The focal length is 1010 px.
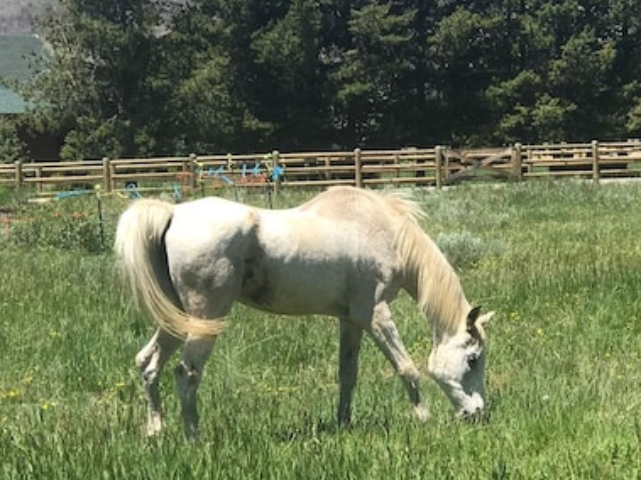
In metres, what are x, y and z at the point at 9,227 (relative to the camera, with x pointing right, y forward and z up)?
(-5.79, 19.23, 0.24)

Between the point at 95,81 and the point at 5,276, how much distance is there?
3385 centimetres

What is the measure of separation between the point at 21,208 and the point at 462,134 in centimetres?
3106

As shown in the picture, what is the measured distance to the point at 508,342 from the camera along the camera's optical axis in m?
8.79

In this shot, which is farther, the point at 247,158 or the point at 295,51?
the point at 295,51

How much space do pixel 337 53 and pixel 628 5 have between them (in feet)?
49.3

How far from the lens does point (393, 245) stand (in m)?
6.78

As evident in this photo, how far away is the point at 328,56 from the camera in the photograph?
4998 centimetres

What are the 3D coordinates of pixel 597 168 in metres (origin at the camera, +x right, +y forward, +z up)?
(9.83, 35.25, 2.55)

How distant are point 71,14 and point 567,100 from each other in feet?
76.2

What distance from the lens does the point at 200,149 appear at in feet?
156

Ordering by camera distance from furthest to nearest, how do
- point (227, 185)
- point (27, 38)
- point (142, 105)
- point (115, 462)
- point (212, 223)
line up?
point (27, 38)
point (142, 105)
point (227, 185)
point (212, 223)
point (115, 462)

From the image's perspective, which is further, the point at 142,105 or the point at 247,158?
the point at 142,105

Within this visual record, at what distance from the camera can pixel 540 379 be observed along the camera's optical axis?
737cm

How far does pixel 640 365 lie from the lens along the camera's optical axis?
773cm

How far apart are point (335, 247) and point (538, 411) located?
1.67m

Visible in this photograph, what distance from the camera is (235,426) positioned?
20.6 ft

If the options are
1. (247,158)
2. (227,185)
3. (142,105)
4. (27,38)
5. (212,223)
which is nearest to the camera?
(212,223)

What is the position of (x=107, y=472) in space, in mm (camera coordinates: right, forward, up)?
(-1070, 5148, -1171)

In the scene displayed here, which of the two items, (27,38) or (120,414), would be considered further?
(27,38)

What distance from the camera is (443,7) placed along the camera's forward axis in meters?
51.1

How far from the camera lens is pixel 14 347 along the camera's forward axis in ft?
29.1

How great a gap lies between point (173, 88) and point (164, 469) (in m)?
42.0
